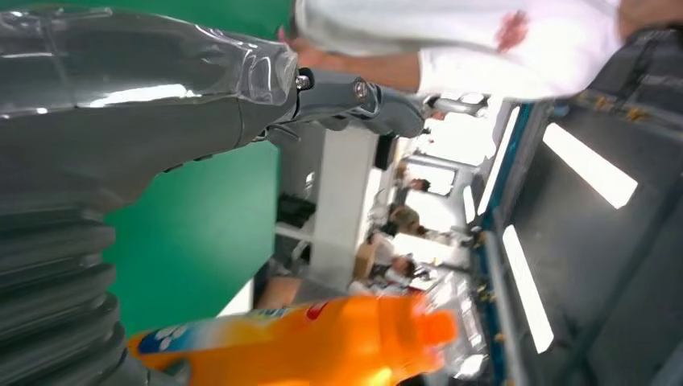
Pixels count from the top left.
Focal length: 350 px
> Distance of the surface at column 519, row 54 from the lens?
69.7 centimetres
